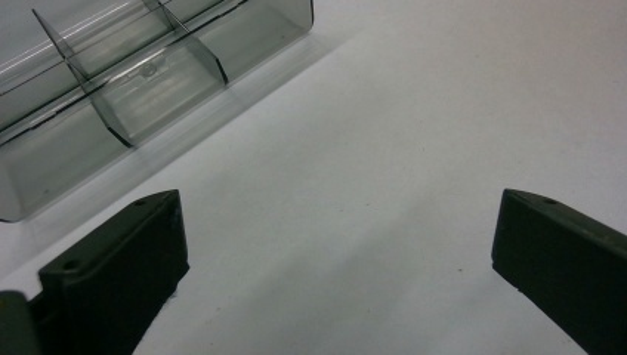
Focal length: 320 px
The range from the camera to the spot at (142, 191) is 15.8cm.
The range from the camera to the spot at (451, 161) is 14.9cm.
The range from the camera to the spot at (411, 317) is 12.2cm.
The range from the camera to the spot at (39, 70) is 20.4cm.
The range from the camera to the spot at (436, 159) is 15.1cm.
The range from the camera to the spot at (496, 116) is 15.8cm.
